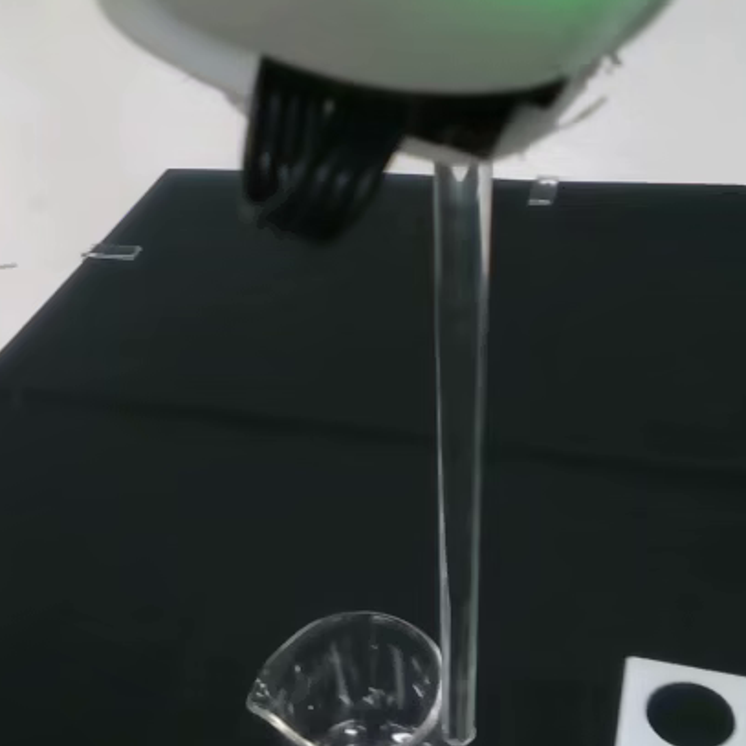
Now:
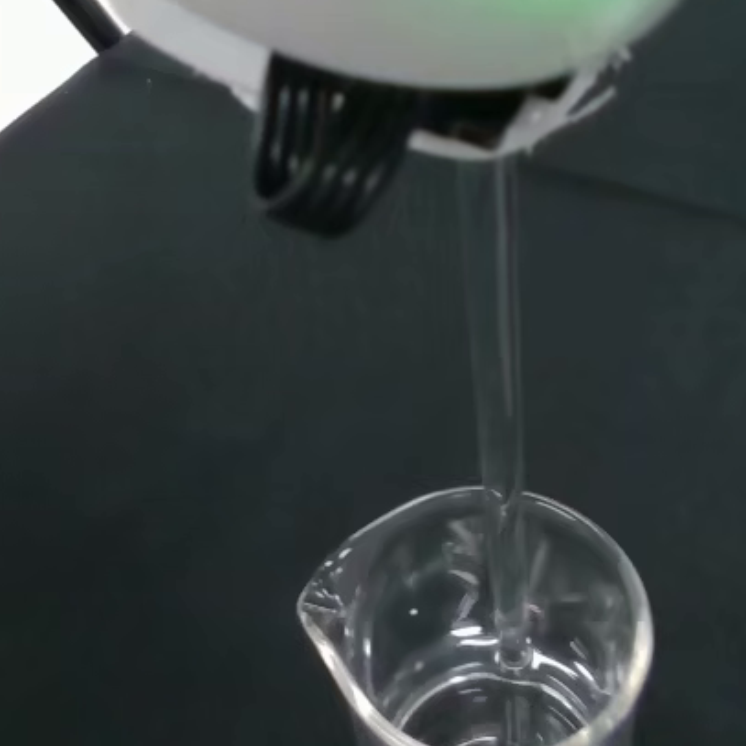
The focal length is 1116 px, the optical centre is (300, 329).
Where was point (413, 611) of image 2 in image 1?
[310, 706]
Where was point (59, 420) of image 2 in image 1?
[12, 658]
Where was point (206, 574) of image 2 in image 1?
[151, 740]
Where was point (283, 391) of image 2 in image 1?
[176, 605]
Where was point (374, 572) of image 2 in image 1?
[287, 679]
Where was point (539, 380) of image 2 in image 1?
[351, 565]
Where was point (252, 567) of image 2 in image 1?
[182, 728]
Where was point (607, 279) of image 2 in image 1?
[381, 492]
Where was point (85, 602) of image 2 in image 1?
out of view
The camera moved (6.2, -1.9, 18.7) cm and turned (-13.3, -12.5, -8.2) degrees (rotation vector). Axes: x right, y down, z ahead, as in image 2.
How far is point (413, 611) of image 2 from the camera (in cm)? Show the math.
Same point in image 1: (310, 706)
Lens distortion: small
With the camera's turn undone = (310, 706) rotated by (13.3, 12.5, 8.2) degrees = (517, 453)
Disparity in y = 453 - 611 = -158 px
Pixels from centre = 453 - 329 = 124 px
Depth = (focal length * move down - pixels from centre * move ahead) / disparity = (1116 * (-1.9) - 124 * 18.7) / (-158) = (-2120.4 - 2318.8) / (-158) = -4439.2 / (-158) = 28.1 cm
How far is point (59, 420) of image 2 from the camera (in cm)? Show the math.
Same point in image 1: (12, 658)
Lens distortion: small
With the camera's turn undone = (12, 658) rotated by (13.3, 12.5, 8.2) degrees = (245, 360)
Disparity in x = 245 - 59 = 186 px
Pixels from centre = 245 - 300 = -55 px
Depth = (focal length * move right - pixels from centre * move ahead) / disparity = (1116 * 6.2 - (-55) * 18.7) / 186 = (6919.2 - (-1028.5)) / 186 = 7947.7 / 186 = 42.7 cm
